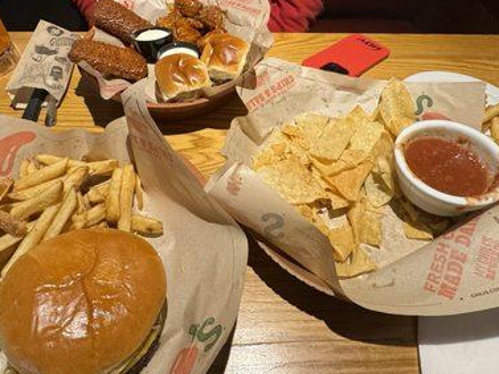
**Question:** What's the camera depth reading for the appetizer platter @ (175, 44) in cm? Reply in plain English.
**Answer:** About 54.5cm from the camera.

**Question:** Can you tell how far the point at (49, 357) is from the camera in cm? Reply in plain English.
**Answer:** 29.6cm, roughly.

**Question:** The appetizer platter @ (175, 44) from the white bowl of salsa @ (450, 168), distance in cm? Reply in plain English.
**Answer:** Around 33.2cm.

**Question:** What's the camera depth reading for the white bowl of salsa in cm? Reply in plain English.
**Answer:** Close to 39.5cm.

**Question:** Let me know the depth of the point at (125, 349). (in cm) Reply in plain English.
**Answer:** It's 30.6cm away.

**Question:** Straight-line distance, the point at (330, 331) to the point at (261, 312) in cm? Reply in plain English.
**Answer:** Estimated: 5.4cm.

